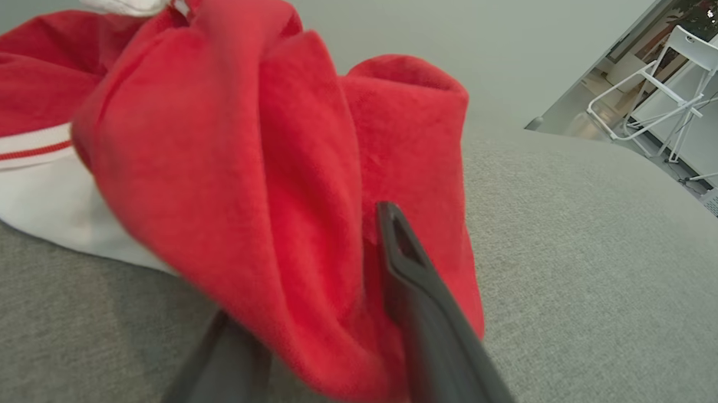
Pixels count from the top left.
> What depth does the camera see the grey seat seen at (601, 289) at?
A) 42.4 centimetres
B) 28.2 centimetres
B) 28.2 centimetres
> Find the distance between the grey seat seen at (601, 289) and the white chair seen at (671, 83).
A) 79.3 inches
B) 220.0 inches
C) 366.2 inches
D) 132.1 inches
D) 132.1 inches
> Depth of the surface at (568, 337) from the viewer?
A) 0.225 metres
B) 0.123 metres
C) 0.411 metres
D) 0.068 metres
A) 0.225 metres
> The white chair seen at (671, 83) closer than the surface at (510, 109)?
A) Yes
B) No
B) No
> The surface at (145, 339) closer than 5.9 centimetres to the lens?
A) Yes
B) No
B) No
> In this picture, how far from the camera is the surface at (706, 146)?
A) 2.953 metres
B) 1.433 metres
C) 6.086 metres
A) 2.953 metres
